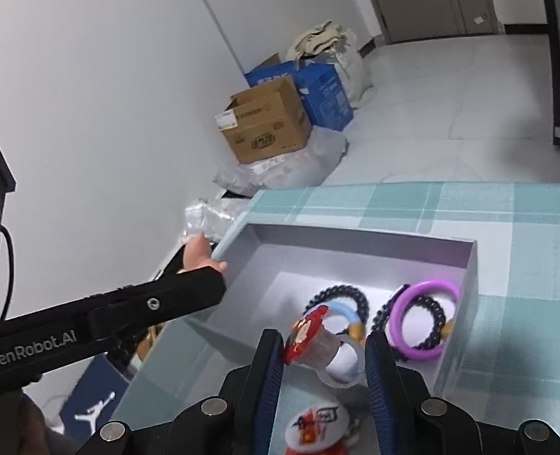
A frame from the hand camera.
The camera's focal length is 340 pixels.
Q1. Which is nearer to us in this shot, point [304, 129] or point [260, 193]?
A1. Point [260, 193]

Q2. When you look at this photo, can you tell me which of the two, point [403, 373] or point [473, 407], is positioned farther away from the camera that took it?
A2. Point [473, 407]

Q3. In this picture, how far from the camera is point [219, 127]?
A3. 116.3 cm

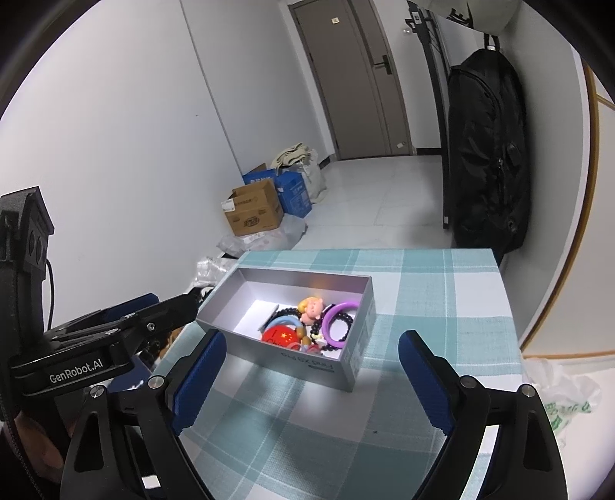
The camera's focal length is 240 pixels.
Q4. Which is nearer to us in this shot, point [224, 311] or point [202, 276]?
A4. Point [224, 311]

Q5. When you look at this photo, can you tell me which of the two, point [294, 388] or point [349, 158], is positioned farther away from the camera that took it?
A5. Point [349, 158]

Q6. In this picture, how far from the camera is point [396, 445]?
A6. 14.3 cm

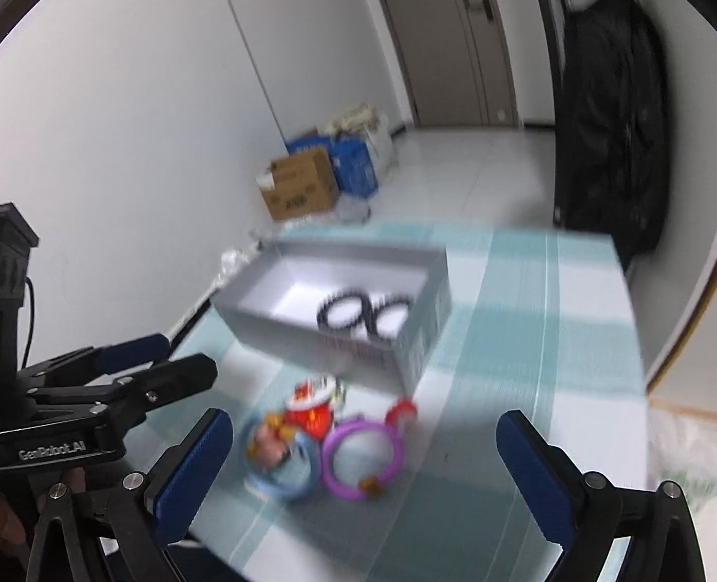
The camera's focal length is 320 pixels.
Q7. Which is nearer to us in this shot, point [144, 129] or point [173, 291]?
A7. Point [144, 129]

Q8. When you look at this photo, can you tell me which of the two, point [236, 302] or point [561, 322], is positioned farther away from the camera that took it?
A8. Point [236, 302]

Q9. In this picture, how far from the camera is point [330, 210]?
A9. 119.9 cm

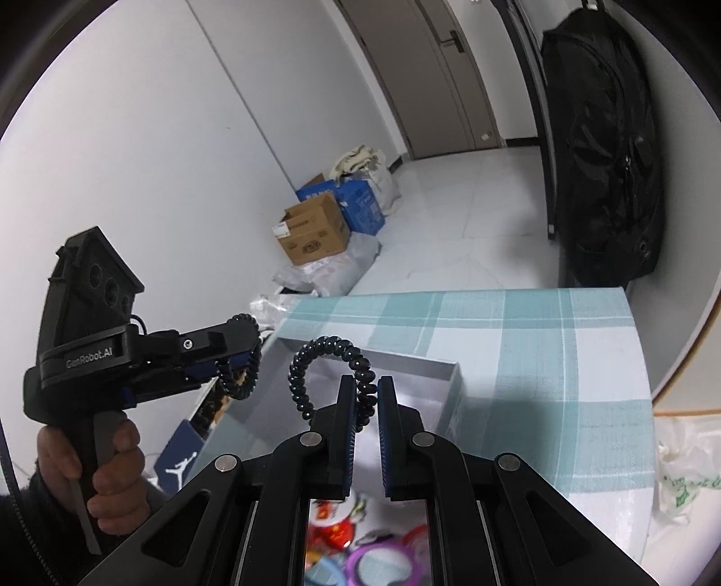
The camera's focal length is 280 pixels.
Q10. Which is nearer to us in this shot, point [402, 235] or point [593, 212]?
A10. Point [593, 212]

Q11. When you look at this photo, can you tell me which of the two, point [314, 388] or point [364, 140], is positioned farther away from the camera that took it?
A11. Point [364, 140]

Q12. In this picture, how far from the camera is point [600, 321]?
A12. 19.1 cm

